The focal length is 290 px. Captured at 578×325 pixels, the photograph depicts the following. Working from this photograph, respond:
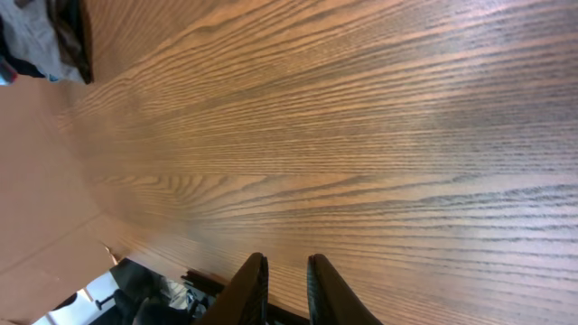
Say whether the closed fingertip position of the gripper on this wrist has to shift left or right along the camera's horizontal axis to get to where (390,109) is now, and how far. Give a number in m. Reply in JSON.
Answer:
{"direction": "right", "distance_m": 0.071}

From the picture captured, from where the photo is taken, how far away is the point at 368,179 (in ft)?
0.767

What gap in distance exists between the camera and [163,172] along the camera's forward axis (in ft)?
1.506

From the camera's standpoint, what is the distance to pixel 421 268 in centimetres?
23.8

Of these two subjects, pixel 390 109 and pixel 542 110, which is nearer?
pixel 542 110

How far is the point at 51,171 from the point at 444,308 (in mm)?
901

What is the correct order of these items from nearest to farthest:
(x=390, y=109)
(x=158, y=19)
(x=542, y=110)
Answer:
1. (x=542, y=110)
2. (x=390, y=109)
3. (x=158, y=19)

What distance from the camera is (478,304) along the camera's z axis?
0.220 meters

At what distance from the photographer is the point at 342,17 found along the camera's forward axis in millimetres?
195

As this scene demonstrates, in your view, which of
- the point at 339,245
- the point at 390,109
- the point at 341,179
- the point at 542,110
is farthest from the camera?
the point at 339,245

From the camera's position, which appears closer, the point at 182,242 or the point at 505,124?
the point at 505,124

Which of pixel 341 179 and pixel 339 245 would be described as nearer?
pixel 341 179

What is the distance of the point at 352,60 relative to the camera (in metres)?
0.202

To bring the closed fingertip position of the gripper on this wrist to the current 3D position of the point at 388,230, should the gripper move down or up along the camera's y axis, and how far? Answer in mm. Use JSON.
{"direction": "down", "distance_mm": 23}

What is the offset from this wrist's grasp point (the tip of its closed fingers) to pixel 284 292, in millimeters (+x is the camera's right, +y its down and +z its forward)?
(-2, 137, 288)

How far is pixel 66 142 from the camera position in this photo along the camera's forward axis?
737 mm

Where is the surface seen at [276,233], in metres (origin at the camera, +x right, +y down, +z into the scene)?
(-0.011, 0.084, 0.340)

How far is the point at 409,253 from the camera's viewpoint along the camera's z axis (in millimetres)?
239

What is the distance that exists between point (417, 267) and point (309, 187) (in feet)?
0.373

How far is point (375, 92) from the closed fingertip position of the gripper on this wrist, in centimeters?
14.9

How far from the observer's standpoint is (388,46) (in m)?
0.184

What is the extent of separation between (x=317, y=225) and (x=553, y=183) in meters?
0.183

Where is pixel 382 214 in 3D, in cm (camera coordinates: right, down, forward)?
(7.9, 4.4, 24.0)

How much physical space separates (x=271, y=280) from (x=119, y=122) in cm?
35.4

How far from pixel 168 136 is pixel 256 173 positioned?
0.162 m

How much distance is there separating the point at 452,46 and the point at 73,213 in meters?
0.933

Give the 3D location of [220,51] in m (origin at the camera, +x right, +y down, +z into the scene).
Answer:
(-0.062, -0.103, 0.276)
